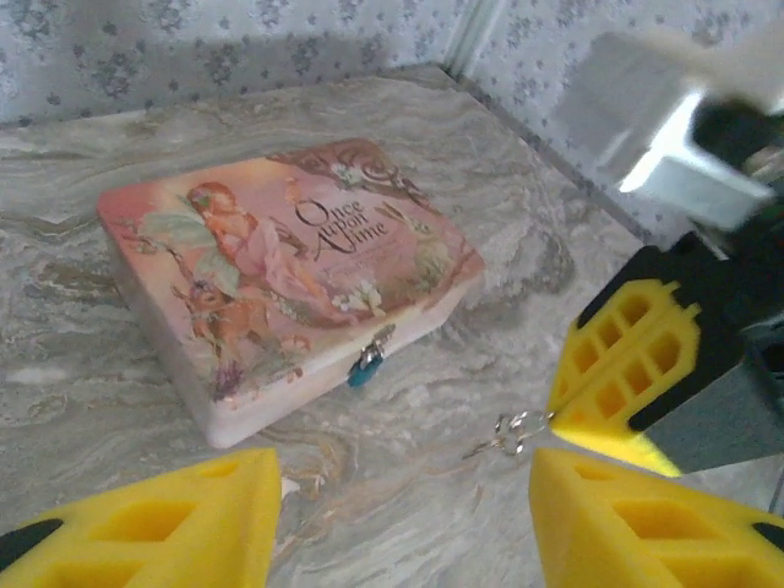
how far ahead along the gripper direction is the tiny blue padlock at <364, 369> 9.1 inches
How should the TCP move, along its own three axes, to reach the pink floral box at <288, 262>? 3.2 inches to the left; 2.1 inches down; 9.6 inches forward
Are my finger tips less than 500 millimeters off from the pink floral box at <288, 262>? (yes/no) Yes
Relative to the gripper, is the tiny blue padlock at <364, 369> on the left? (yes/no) Yes
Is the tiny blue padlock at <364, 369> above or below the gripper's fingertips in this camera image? Above
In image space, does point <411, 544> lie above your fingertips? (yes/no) No
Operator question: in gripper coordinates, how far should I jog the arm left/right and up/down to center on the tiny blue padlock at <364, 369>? 1.1 inches to the left; 5.3 inches down
